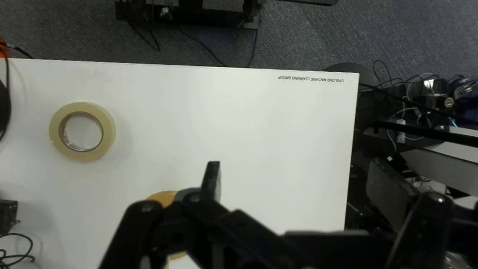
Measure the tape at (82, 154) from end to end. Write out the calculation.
Real size ≈ 12.2 cm
Edges: (49, 132), (115, 132)
Size in pixels = 115 − 49 = 66 px
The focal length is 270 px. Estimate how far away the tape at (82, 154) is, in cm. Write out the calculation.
Depth = focal length × real size / size in pixels = 270 × 12.2 / 66 = 49.9 cm
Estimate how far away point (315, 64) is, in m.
1.379
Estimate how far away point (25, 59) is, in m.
0.521
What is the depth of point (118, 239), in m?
0.091
